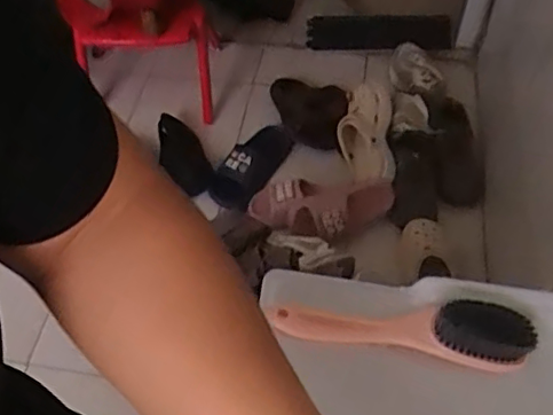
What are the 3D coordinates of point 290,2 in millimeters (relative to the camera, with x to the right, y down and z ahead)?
(43, -640, 2075)

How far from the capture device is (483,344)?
483 millimetres

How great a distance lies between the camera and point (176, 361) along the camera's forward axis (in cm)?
31.4

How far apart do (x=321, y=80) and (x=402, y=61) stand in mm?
245

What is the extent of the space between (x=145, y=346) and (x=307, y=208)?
1201 mm

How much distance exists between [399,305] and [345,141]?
3.807 feet

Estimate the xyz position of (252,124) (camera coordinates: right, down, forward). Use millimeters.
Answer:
(-68, -233, 1856)

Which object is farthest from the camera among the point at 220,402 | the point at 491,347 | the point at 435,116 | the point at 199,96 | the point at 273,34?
the point at 273,34

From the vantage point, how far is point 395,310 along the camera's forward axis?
531 millimetres

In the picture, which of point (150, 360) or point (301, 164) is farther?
point (301, 164)

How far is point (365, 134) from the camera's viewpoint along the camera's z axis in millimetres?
1581

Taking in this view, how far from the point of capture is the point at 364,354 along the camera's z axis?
1.641ft

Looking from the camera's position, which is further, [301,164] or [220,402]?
[301,164]

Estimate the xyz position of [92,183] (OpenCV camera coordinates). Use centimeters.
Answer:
(-9.2, -1.2, 32.4)

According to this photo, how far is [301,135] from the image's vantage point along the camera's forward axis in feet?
5.883

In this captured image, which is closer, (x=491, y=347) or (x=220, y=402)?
(x=220, y=402)

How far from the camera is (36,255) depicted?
31.9 centimetres

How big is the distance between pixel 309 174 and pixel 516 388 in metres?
1.181

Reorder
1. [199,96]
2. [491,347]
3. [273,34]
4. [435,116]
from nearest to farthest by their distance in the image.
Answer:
[491,347], [435,116], [199,96], [273,34]

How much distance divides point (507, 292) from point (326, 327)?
0.145m

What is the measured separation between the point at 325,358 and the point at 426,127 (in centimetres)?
114.5

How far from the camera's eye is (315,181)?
1633 mm

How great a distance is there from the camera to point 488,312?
0.505 meters
